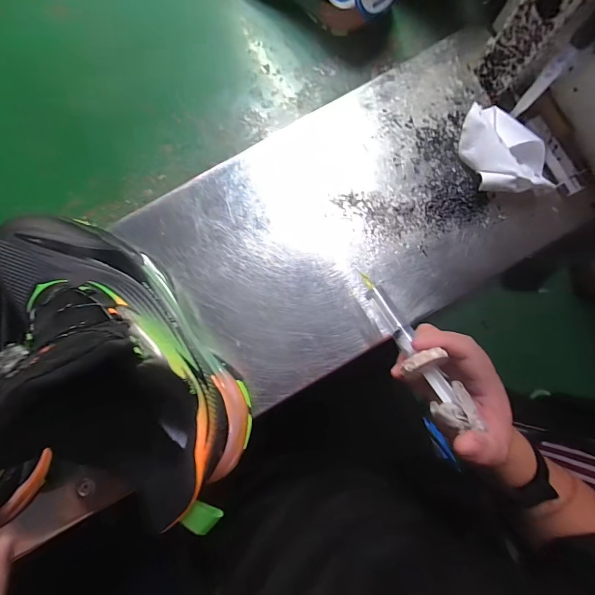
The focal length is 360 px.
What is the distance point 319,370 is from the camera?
348 millimetres

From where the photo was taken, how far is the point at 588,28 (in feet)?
0.90

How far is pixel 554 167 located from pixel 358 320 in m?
0.25

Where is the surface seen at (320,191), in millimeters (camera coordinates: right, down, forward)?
(24, -107, 360)

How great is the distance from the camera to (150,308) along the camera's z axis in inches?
11.40

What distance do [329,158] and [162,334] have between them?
237mm

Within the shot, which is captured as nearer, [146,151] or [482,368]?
[482,368]

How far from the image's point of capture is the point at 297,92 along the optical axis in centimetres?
40.1

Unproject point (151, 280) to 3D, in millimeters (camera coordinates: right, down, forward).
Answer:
(-127, -15, 311)

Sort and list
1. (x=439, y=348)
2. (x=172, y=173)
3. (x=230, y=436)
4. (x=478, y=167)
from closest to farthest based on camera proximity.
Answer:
1. (x=439, y=348)
2. (x=230, y=436)
3. (x=478, y=167)
4. (x=172, y=173)

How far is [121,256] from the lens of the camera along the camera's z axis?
0.31 meters

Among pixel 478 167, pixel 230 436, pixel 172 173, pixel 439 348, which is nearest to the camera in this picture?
pixel 439 348

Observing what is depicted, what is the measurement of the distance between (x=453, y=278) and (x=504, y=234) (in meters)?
0.07

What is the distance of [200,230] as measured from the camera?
0.36m

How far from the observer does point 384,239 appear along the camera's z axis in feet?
1.17

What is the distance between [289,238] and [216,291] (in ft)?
0.29

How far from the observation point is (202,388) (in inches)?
10.52

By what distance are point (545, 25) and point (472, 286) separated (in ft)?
0.71

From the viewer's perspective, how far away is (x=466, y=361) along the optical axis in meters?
0.26

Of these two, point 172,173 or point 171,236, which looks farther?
point 172,173

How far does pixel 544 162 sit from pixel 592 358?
1.17m

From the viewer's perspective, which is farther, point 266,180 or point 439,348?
point 266,180

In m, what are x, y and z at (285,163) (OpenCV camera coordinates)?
(-0.012, -0.137, 0.365)
